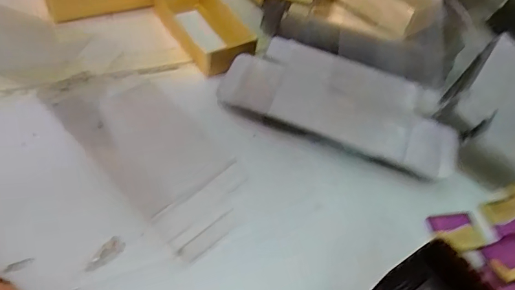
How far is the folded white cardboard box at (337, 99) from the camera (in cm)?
38.3
